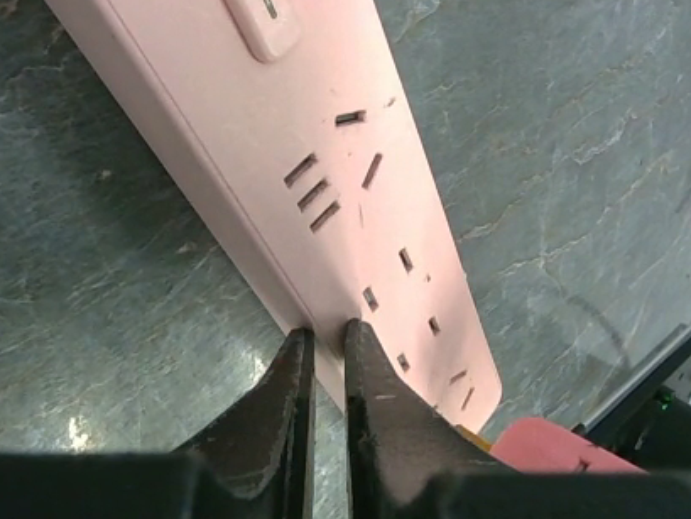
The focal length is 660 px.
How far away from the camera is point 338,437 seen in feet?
0.695

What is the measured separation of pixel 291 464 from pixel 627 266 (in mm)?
289

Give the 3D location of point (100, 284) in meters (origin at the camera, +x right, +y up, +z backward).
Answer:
(-0.049, -0.005, -0.132)

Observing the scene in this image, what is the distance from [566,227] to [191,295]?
0.176 meters

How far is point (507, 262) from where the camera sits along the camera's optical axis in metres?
0.247

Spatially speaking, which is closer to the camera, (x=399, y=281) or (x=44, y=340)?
(x=44, y=340)

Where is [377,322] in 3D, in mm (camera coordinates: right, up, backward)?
(7, -15, -154)

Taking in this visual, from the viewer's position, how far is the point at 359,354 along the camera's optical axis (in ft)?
0.400

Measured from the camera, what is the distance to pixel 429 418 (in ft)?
0.301

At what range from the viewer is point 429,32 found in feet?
0.561

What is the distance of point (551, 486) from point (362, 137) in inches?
3.96

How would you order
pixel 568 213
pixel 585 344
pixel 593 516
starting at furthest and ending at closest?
pixel 585 344 > pixel 568 213 > pixel 593 516

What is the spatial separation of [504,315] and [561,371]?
88 millimetres

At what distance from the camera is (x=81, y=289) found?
0.129 m

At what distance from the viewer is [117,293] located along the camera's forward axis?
13.5 cm

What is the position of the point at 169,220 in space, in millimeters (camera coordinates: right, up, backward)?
(-37, 8, -137)

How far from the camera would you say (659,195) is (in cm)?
33.4

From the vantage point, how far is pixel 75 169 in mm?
119

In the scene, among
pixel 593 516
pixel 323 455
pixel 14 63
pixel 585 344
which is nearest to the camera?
pixel 593 516

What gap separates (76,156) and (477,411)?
144mm

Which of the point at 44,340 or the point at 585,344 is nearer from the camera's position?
the point at 44,340

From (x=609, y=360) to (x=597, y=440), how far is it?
0.055m

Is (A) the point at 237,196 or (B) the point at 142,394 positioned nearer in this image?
(A) the point at 237,196
